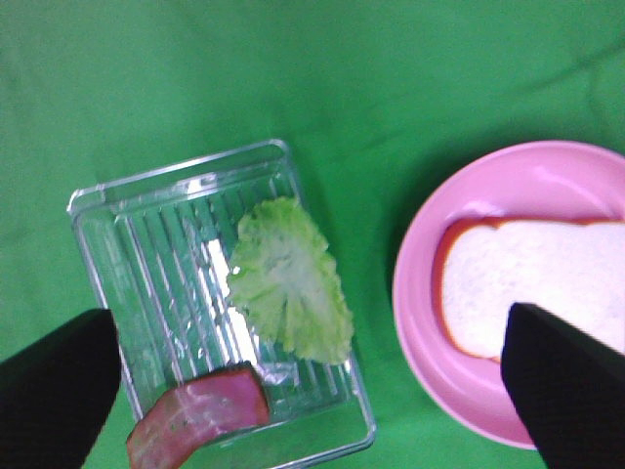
Input: How much distance separates the camera from the white bread slice @ (562, 268)? I need it in cm. Just the number.
Output: 32.0
Input: Looking at this frame, should the TCP go left to align with the white bread slice @ (562, 268)? Answer yes or no.
Output: no
Input: Which of the plate @ (559, 180) and the lettuce @ (283, 278) has the smaller distance to the fingertips?
Output: lettuce
